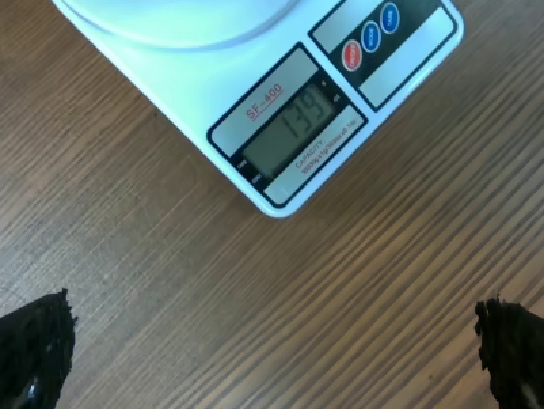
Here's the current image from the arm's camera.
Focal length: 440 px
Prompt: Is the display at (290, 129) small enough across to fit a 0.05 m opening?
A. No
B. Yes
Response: B. Yes

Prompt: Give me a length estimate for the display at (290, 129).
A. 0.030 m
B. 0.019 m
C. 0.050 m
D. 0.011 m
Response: C. 0.050 m

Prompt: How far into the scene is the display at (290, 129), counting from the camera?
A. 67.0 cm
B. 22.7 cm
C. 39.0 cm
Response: B. 22.7 cm

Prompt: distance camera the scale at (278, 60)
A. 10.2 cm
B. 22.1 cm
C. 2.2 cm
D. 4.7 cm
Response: B. 22.1 cm

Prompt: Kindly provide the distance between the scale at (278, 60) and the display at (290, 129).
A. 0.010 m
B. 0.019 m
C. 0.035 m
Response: C. 0.035 m

